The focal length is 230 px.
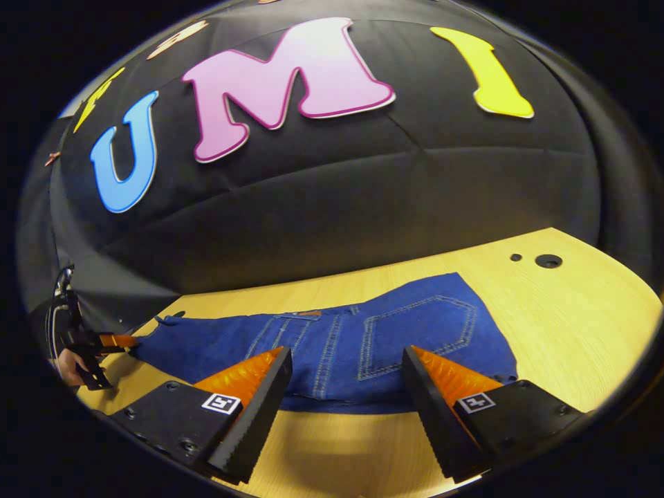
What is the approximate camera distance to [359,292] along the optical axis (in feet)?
1.27

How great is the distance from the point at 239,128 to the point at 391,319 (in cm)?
40.0

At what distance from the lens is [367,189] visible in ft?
1.17

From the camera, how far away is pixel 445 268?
0.36 metres

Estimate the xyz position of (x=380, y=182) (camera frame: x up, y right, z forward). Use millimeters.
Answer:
(126, 81, 349)

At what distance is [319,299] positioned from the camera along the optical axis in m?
0.41

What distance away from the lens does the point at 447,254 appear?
1.324 feet

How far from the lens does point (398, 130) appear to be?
0.30m

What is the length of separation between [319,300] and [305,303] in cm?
2.8

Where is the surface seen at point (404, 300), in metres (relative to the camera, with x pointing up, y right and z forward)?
(-0.073, 0.091, 0.260)

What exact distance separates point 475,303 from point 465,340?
0.07 m

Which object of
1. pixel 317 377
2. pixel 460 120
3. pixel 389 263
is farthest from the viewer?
pixel 389 263

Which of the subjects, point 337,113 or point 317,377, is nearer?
point 317,377

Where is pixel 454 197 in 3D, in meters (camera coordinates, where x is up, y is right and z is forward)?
(0.107, 0.219, 0.347)

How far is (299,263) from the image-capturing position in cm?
44.7

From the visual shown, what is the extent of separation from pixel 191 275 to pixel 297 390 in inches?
19.08

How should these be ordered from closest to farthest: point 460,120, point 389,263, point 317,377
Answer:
point 317,377
point 460,120
point 389,263

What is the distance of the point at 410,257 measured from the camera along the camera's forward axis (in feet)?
1.38

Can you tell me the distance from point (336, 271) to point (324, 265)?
3.0 cm

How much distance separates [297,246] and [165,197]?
1.072 ft

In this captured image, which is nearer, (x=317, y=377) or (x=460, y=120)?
(x=317, y=377)

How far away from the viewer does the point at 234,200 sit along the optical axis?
1.244ft

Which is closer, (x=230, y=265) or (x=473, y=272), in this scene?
(x=473, y=272)
